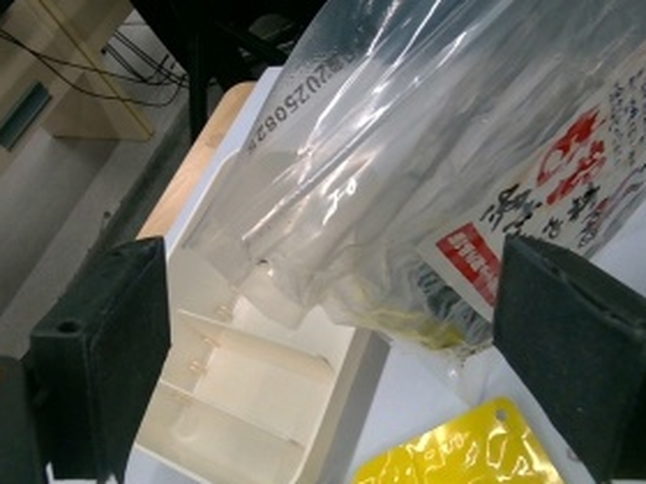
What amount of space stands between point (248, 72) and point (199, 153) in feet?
3.643

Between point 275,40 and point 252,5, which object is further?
point 275,40

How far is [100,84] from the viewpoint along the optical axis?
155.8cm

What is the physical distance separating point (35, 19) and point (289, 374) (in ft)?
4.675

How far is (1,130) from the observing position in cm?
128.8

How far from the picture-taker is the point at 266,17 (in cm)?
182.8

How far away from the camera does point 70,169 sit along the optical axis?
1.781 m

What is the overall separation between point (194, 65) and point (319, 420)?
136.7 centimetres

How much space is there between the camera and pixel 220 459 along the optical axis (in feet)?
1.168

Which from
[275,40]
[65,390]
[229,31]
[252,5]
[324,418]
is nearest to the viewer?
[65,390]

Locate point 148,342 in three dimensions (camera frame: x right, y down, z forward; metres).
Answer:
(-0.032, 0.018, 0.090)

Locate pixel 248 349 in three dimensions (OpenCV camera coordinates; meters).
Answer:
(-0.059, 0.084, 0.389)

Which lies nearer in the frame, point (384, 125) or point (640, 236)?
point (384, 125)

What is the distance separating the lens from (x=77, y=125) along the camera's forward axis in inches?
71.06

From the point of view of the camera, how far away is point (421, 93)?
128 mm

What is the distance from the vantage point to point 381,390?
0.355 m

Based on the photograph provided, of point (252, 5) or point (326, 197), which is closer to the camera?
point (326, 197)

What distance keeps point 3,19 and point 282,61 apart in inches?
30.12

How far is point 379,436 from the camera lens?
338 millimetres

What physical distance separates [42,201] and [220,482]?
1757mm

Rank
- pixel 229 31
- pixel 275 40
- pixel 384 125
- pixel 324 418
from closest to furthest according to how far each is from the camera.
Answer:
pixel 384 125 → pixel 324 418 → pixel 229 31 → pixel 275 40

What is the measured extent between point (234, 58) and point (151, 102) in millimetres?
458

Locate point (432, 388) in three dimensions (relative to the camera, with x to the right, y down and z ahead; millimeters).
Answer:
(73, 99, 345)
